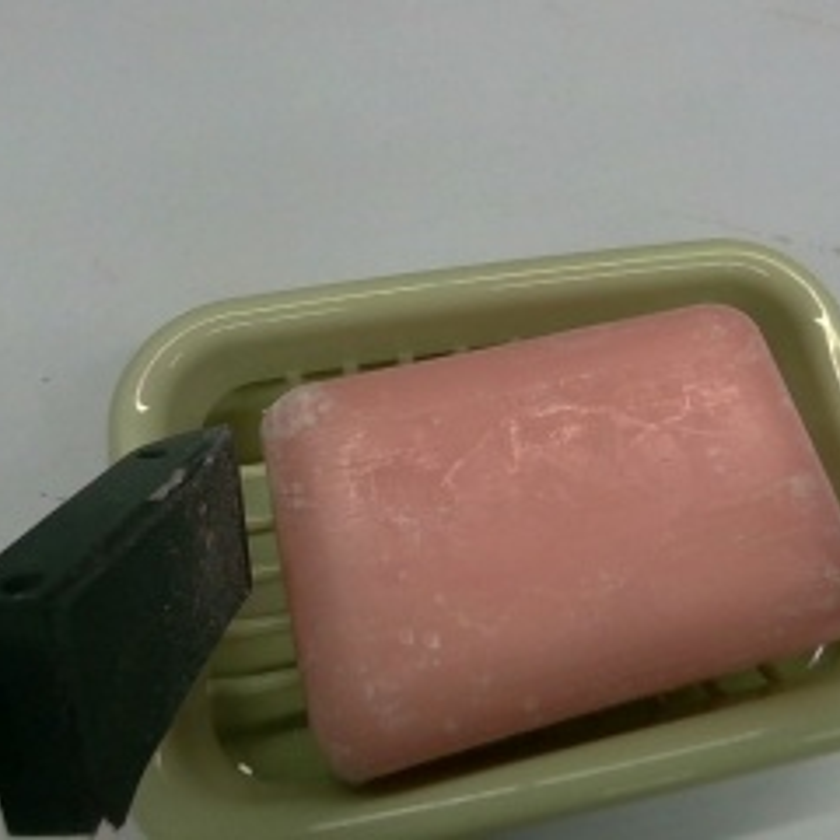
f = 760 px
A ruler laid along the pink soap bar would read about 7.5 centimetres.
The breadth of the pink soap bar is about 5.1 centimetres.
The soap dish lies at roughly 10.5 centimetres from the camera.
